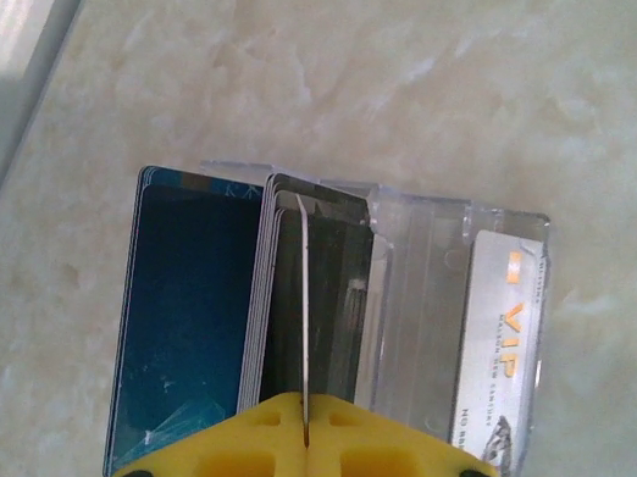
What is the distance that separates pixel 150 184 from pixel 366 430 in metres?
0.082

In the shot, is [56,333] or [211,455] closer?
[211,455]

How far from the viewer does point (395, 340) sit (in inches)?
8.32

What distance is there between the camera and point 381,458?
0.233 ft

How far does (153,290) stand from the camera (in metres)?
0.123

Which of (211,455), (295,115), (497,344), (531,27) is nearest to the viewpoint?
(211,455)

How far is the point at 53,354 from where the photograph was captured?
11.20 inches

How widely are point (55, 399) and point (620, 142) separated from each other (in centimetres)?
32.0

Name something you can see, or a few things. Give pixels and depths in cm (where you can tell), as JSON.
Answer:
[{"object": "white VIP card", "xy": [503, 332], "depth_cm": 16.0}, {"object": "thin credit card", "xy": [303, 308]}, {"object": "clear plastic box", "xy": [422, 294]}]

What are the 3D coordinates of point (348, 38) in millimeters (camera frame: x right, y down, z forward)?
(14, -95, 229)

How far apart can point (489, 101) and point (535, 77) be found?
0.063 ft

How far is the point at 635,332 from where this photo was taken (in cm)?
18.1

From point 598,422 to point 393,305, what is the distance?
0.088m

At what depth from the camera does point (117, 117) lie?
27.7 cm

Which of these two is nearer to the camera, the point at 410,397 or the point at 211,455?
the point at 211,455

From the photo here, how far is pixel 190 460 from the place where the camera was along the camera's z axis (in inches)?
2.60

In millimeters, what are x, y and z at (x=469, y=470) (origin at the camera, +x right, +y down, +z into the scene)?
(20, 31, 64)

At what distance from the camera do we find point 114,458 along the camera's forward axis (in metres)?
0.121
